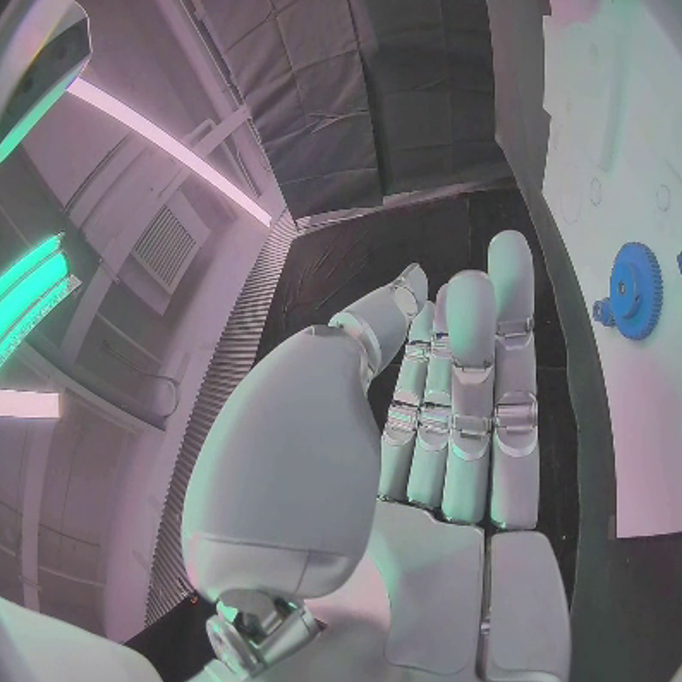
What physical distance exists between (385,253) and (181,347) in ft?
4.964

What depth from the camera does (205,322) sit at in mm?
1587

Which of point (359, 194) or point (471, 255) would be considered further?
point (359, 194)

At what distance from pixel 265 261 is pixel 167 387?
1.016 meters

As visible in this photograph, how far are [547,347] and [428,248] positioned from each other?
0.569 metres

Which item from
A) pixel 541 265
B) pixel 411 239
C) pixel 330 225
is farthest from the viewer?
pixel 330 225

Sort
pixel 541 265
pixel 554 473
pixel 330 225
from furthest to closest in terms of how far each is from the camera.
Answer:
pixel 330 225
pixel 541 265
pixel 554 473

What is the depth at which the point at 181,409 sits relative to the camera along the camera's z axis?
52.92 inches

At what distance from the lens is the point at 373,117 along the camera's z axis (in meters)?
0.906

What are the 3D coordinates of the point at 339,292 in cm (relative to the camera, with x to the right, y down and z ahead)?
(-0.9, -17.9, 107.6)

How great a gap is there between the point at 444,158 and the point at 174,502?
2077 mm

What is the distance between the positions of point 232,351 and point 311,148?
1.017 m

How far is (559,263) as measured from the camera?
9.19 inches

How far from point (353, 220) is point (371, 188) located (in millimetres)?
190

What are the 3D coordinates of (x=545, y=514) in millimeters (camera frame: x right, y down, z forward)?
(564, 377, 413)

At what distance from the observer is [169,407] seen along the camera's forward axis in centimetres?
136.5

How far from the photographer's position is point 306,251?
1.378 m

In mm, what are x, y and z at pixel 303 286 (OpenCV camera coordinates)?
(-203, -236, 1238)

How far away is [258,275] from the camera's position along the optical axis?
1.556 m

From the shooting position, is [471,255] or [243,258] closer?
[471,255]

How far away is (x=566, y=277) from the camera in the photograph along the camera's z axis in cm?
21.6

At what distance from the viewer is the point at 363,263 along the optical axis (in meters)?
1.082

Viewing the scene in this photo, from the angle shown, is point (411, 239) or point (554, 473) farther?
point (411, 239)
